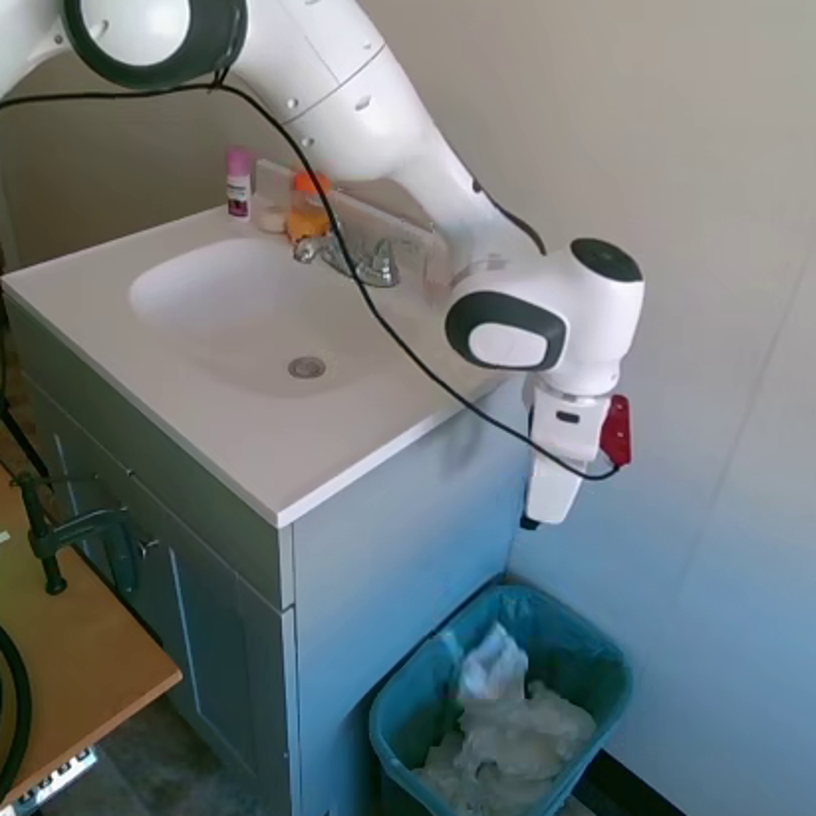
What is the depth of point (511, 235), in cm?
76.4
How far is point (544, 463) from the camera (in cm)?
72.5
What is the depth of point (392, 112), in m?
0.586
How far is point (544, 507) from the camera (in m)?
0.741
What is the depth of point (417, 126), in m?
0.612
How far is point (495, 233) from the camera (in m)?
0.759
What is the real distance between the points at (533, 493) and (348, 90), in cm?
40.4
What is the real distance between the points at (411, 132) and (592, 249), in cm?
19.2
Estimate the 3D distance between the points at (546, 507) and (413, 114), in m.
0.383
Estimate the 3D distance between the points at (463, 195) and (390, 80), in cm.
18.6
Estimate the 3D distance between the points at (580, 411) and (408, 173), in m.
0.273
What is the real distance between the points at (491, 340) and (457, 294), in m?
0.052
